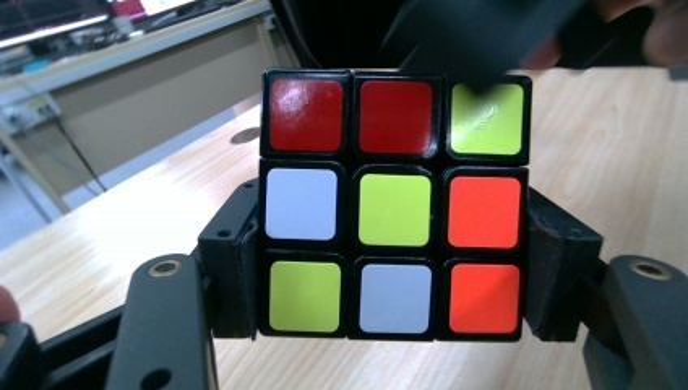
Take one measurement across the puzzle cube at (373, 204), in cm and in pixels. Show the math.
True span ≈ 6.1 cm
Edges: (260, 201), (524, 209)
Span in the image = sqrt((524 - 260)^2 + (209 - 201)^2) = 264 px
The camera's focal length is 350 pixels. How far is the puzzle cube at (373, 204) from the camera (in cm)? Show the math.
Distance from the camera = focal length * true span / span in the image = 350 * 6.1 / 264 = 8.1 cm
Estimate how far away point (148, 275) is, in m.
0.07
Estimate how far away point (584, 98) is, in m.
0.35
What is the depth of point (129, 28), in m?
1.62
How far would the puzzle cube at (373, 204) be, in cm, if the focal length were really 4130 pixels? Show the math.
Distance from the camera = focal length * true span / span in the image = 4130 * 6.1 / 264 = 95.4 cm
